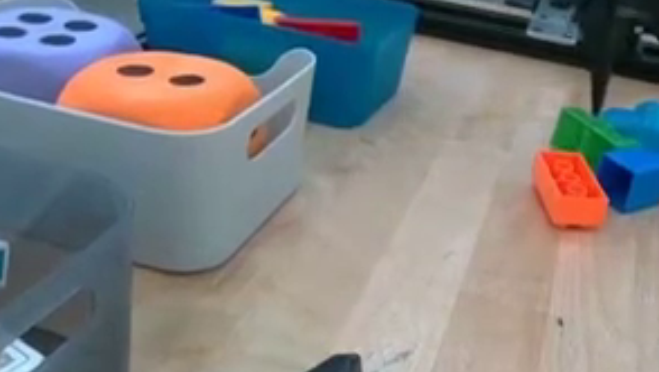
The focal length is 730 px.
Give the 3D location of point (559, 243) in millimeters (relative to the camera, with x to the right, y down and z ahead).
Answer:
(141, 35, 428)

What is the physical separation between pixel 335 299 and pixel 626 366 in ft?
0.494

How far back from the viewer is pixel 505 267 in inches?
15.88

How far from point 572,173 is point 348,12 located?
0.240 meters

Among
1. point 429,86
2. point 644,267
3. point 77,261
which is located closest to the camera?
point 77,261

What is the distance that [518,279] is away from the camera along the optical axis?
39.5 cm

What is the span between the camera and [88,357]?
28.5cm

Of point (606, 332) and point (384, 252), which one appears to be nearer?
point (606, 332)

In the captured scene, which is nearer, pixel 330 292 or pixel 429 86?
pixel 330 292

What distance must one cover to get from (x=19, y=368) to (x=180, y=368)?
0.070 meters

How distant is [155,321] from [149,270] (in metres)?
0.042

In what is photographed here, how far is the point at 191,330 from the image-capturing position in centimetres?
35.1

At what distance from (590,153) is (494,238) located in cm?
11.8

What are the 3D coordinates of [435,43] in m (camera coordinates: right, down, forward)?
(0.107, -0.139, 0.720)

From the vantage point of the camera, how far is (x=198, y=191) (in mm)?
362

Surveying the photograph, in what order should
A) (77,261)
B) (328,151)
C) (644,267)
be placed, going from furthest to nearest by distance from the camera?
(328,151)
(644,267)
(77,261)

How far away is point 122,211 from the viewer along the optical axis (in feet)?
0.934

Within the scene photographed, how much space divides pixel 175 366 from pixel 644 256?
0.275 metres

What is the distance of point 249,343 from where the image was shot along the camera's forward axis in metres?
0.345

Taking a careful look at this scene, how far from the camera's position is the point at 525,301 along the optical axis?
377mm

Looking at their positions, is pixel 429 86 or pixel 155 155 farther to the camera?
pixel 429 86

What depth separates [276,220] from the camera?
43.5 centimetres

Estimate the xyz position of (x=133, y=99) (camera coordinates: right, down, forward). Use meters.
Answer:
(-0.089, -0.039, 0.360)
